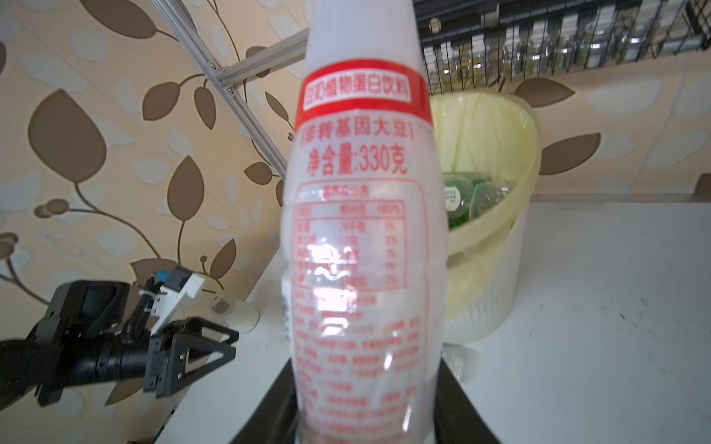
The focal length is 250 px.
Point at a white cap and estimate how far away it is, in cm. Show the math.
Position in the image: (364, 28)
Edges: (308, 37), (417, 34)
Apparent span = sqrt((417 - 308)^2 + (37 - 34)^2) = 109 px
True span ≈ 3.2 cm
Depth = focal length * true span / apparent span = 250 * 3.2 / 109 = 7.3 cm
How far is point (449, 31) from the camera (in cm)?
27.8
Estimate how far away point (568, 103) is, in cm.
41.8
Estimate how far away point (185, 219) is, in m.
0.631
